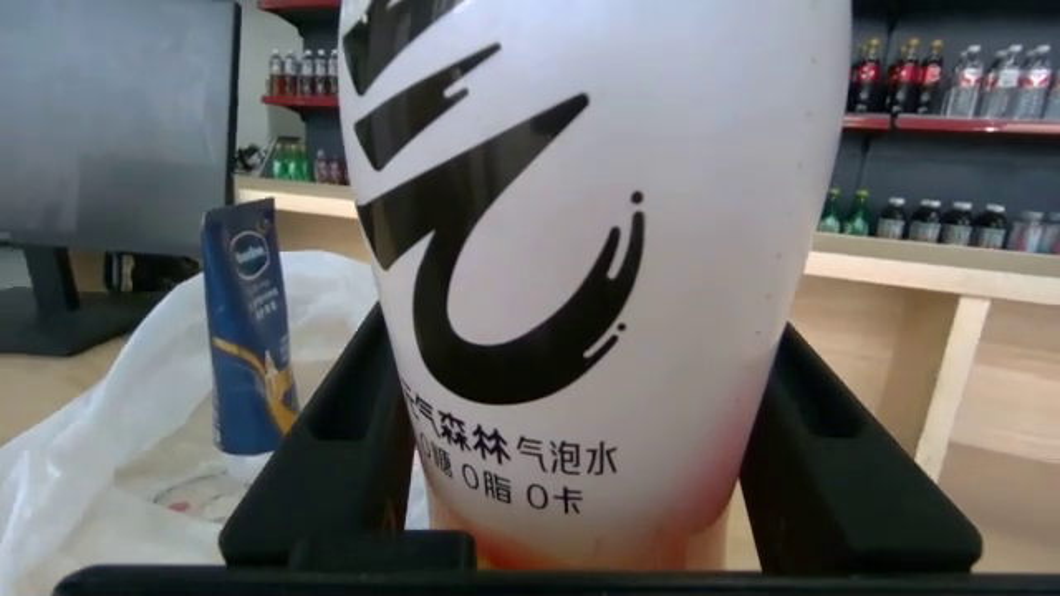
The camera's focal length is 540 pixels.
(1) Sweeping a sheet leftward across the whole view, which ends up covered first: the bottle at (958,217) or the blue pouch at (255,396)?
Solution: the bottle
(2) Which way should I push the blue pouch at (255,396) to get it farther from the bottle at (958,217): right or left, from the camera's view?
Solution: left
(3) If the camera may only move in a straight line, which of the bottle at (958,217) or the blue pouch at (255,396) is the longer trip to bump?
Solution: the bottle
(4) Pulled directly away from the camera, would the blue pouch at (255,396) lead the way ahead of the bottle at (958,217)?
Solution: no
